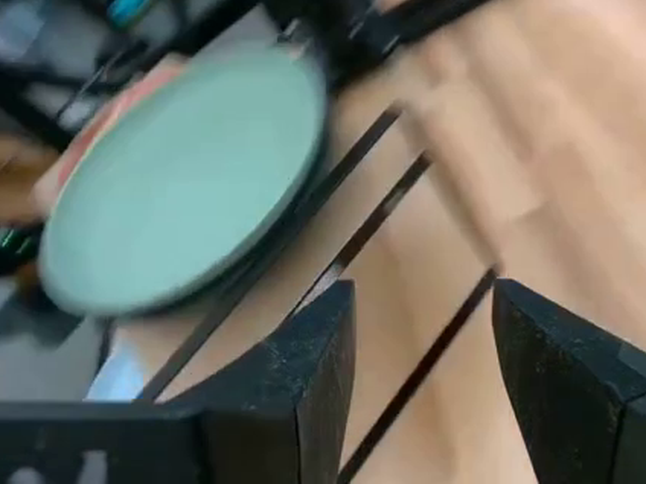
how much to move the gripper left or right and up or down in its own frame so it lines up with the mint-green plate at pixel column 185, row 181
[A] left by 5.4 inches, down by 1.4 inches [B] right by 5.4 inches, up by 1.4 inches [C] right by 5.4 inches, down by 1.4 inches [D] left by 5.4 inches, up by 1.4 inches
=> A
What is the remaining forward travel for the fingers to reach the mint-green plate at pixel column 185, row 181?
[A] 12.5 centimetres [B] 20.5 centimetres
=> B
